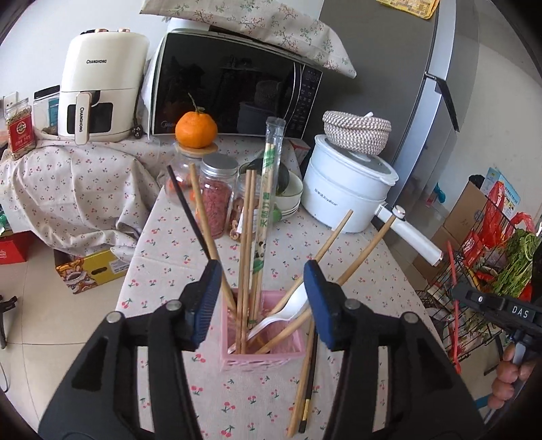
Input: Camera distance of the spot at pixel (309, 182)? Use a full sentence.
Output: The spot at pixel (309, 182) is at a depth of 49.2 cm.
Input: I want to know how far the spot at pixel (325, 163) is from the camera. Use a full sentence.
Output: The depth of the spot at pixel (325, 163) is 43.6 cm.
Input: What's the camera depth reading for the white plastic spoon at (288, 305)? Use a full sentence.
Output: The estimated depth of the white plastic spoon at (288, 305) from the camera is 18.1 cm.
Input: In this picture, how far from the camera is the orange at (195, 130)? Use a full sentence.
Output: The estimated depth of the orange at (195, 130) from the camera is 34.5 cm.
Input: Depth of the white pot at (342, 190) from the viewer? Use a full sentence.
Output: The white pot at (342, 190) lies at roughly 42.4 cm from the camera.
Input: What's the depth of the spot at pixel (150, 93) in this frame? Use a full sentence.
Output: From the viewpoint of this photo, the spot at pixel (150, 93) is 35.9 cm away.
